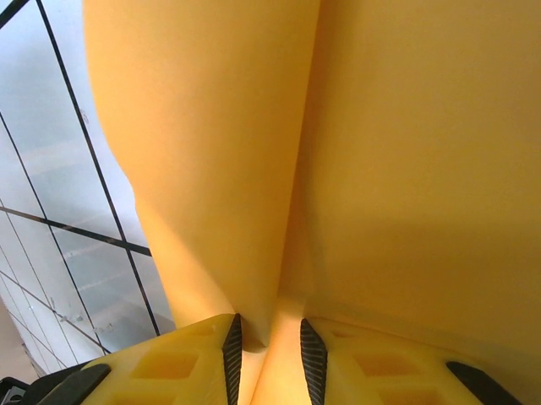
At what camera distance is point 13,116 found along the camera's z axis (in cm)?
17.4

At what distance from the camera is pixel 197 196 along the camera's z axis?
97mm

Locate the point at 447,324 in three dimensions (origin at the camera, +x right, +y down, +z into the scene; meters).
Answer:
(0.035, 0.023, 0.065)

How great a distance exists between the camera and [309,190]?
0.073 meters

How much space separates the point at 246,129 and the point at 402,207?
0.039m

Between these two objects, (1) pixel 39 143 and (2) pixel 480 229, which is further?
(1) pixel 39 143

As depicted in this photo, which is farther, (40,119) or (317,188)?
(40,119)

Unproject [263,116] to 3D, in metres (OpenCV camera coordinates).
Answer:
(-0.002, -0.020, 0.075)

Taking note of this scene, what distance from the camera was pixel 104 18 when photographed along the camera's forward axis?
0.095 meters

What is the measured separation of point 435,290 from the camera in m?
0.064

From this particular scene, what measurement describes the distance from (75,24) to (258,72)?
0.074 m

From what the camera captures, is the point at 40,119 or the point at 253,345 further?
the point at 40,119

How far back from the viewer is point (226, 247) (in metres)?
0.097

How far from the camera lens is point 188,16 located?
77mm

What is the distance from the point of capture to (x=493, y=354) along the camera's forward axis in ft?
0.203

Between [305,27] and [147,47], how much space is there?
51 mm

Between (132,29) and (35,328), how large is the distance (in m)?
0.463
